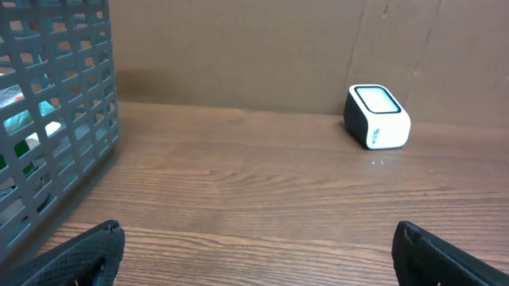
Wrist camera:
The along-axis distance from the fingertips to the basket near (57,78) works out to 7 in.
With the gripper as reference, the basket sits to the left.
